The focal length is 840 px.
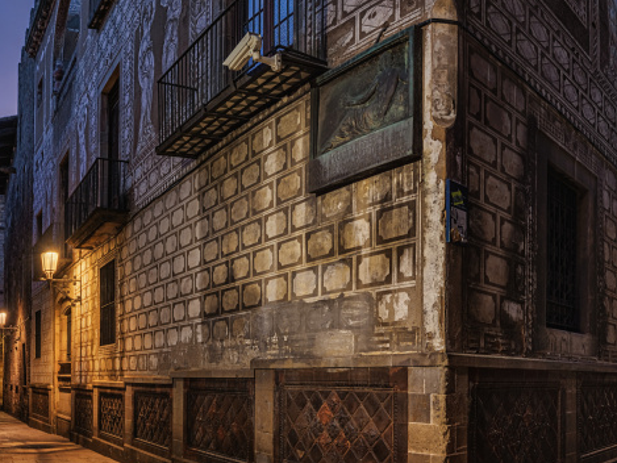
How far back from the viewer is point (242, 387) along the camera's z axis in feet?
26.9

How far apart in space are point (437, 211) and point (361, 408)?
1622mm

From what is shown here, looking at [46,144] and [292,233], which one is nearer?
[292,233]

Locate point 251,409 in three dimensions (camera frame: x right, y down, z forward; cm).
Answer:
(-52, 166, 794)

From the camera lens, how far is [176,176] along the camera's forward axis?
34.0ft

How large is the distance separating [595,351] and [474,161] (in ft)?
11.8

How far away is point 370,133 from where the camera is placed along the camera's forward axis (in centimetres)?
647

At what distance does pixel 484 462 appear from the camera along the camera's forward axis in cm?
624

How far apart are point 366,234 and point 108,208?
698 cm

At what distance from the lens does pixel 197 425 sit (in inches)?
366

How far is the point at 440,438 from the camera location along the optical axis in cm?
569

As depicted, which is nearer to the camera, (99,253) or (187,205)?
(187,205)

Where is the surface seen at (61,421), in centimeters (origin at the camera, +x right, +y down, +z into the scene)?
(-489, 376, 1698)

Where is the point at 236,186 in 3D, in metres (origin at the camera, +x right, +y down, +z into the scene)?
(-0.73, -0.47, 8.61)

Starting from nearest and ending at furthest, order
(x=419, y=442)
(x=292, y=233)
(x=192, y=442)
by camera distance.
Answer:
(x=419, y=442), (x=292, y=233), (x=192, y=442)

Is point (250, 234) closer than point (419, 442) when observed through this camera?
No

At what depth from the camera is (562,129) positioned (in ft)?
26.7

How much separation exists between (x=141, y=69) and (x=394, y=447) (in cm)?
789

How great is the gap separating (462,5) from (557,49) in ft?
7.47

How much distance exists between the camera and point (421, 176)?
6007 mm

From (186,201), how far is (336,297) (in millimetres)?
3747

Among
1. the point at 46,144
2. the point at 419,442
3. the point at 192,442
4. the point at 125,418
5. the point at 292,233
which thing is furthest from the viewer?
the point at 46,144

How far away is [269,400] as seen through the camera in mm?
7511
